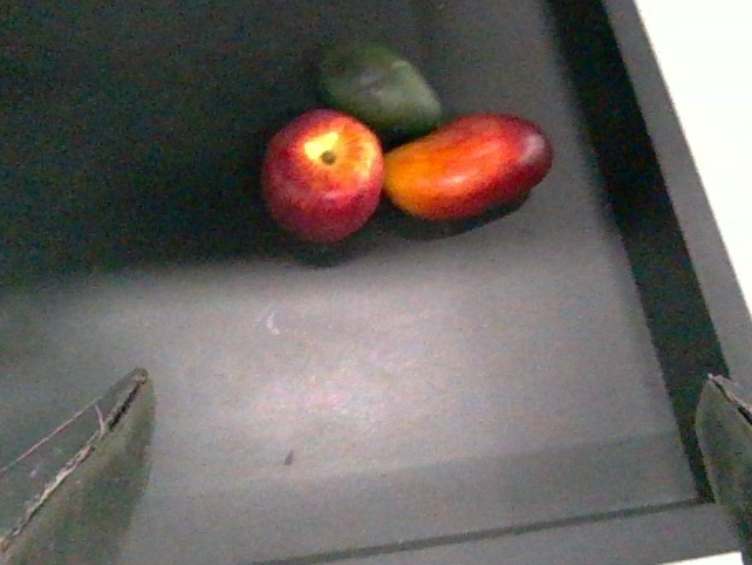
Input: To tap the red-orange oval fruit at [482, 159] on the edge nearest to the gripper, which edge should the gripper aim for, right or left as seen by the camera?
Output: Left.
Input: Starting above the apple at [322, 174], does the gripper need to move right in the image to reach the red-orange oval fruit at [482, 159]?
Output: Yes.
